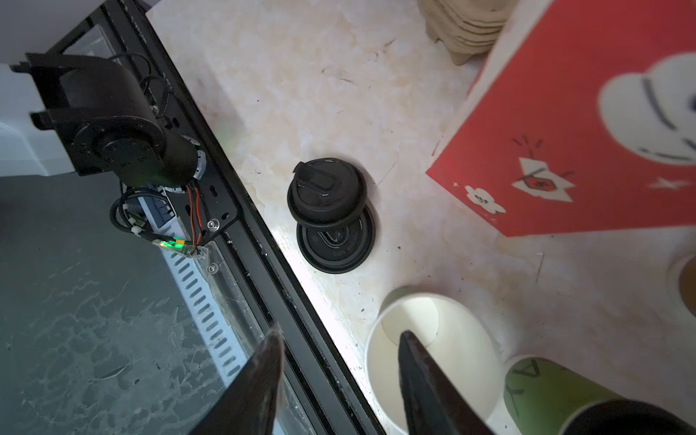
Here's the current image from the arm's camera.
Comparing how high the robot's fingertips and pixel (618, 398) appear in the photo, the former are higher.
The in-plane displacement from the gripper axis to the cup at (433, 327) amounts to 10.5 centimeters right and 14.0 centimeters down.
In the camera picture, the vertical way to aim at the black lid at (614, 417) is down.
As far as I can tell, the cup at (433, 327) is 26.3 centimeters from the camera.
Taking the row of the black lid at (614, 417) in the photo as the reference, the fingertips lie above it.
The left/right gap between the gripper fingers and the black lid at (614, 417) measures 16.4 centimeters right.
